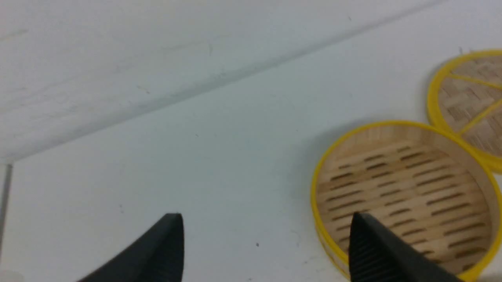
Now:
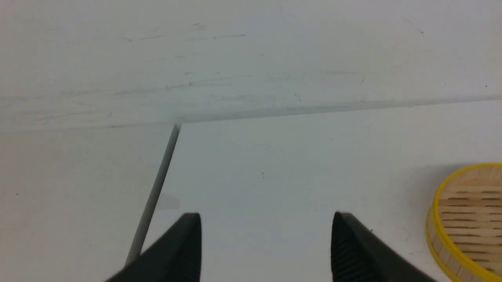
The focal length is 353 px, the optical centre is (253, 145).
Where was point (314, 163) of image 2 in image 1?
[182, 173]
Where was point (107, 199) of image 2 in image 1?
out of view
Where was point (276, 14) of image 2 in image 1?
out of view
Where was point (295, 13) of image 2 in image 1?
out of view
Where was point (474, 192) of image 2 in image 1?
[358, 163]
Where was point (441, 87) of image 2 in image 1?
[302, 38]
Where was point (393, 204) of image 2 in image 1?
[276, 201]
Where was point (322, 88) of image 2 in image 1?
[167, 75]
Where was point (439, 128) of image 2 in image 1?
[312, 86]
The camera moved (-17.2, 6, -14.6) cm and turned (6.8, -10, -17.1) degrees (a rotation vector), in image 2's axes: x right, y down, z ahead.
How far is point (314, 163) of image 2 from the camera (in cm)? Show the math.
Match in image 1: (182, 173)
Lens distortion: small
Without the rotation = (182, 173) rotated by (-6.8, 10, 17.1) degrees = (232, 201)
Parallax in x = 232 - 314 = -82 px
Pixels from centre = 232 - 253 = -21 px
Depth = (focal length · move right - pixels from centre · move ahead) / parallax = (353 · (-17.2) - (-21) · (-14.6)) / (-82) = (-6071.6 - 306.6) / (-82) = -6378.2 / (-82) = 77.8 cm
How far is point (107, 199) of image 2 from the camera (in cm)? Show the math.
Match in image 1: out of view, so can't triangulate
Depth by eye ≈ 79.5 cm
